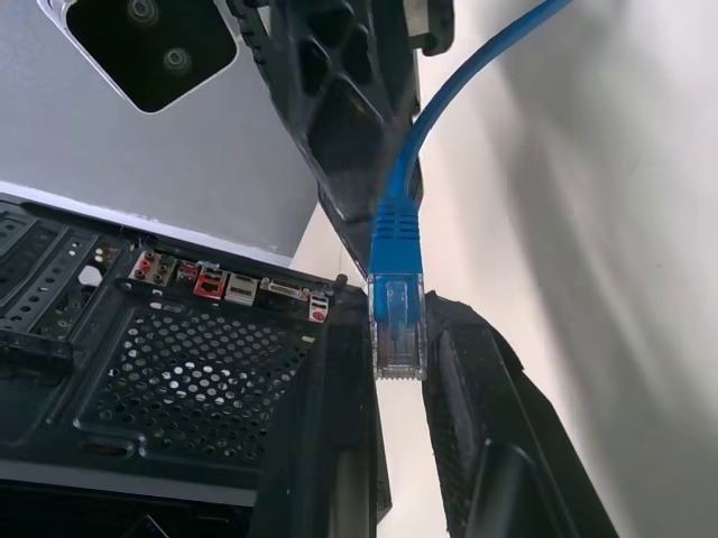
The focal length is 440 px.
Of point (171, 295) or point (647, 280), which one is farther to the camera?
point (171, 295)

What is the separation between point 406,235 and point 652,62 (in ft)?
0.395

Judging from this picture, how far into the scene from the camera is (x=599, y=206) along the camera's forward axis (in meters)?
0.150

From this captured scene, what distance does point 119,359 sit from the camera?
0.249m

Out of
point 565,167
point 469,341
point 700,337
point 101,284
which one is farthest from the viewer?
point 101,284

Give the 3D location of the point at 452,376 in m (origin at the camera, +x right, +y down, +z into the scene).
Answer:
(0.015, 0.017, 0.071)

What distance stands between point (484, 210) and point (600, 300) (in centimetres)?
9.1

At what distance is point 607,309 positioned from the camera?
0.136m

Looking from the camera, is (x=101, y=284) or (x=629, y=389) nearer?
(x=629, y=389)

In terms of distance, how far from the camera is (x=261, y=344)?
29.5cm

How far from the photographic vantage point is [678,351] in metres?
0.113

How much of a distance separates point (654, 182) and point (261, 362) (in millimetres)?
230

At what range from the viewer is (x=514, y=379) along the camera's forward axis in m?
0.071

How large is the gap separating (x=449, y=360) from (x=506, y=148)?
0.170 m

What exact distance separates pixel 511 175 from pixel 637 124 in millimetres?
65

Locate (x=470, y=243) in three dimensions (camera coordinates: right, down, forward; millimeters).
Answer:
(56, -14, 222)

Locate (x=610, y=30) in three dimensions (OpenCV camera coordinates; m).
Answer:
(0.096, -0.092, 0.166)

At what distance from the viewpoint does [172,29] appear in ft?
0.415

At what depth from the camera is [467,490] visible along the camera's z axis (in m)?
0.066

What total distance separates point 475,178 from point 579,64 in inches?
2.87

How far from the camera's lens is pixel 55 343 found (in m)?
0.232

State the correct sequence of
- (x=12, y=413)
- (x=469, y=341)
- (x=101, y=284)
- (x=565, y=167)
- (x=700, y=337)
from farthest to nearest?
1. (x=101, y=284)
2. (x=12, y=413)
3. (x=565, y=167)
4. (x=700, y=337)
5. (x=469, y=341)

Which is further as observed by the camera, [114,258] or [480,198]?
[114,258]
